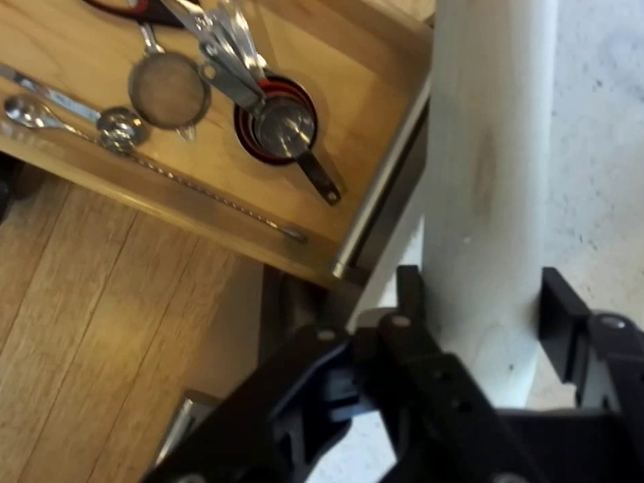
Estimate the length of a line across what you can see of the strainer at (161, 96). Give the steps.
Actual size: about 7.8 cm
Opposite edges: (150, 124), (179, 53)
Size in pixels = sqrt((179 - 150)^2 + (124 - 53)^2) = 77 px
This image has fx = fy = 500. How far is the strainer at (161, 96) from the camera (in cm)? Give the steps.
Depth = focal length * actual size / size in pixels = 500 * 7.8 / 77 = 50.6 cm
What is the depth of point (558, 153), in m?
0.317
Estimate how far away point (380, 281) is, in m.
0.288
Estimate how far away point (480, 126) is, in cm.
14.3
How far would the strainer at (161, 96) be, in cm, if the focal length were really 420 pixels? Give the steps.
Depth = focal length * actual size / size in pixels = 420 * 7.8 / 77 = 42.5 cm
